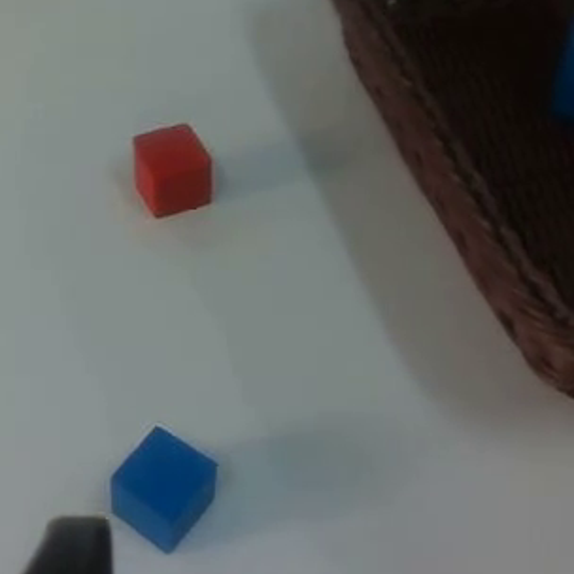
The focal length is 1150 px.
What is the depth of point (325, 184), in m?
0.556
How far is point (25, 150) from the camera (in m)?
0.576
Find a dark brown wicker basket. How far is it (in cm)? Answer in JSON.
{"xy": [438, 161], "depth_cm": 47.7}
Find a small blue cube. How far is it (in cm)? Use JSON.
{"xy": [163, 486], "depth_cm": 42.0}
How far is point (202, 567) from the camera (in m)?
0.428
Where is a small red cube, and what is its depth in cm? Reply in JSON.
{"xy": [170, 168], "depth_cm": 52.6}
